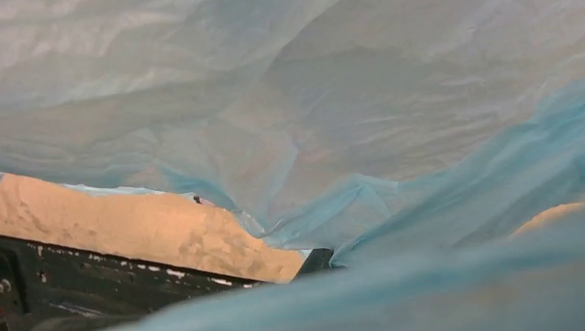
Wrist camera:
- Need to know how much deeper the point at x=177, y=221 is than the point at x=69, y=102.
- 6.3 cm.
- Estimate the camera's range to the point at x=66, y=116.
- 27.0 cm.
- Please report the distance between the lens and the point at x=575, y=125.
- 21.0 cm.
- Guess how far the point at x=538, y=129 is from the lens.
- 21.5 cm.
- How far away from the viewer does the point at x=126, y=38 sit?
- 27.3 cm.
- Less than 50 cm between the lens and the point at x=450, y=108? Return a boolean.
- True
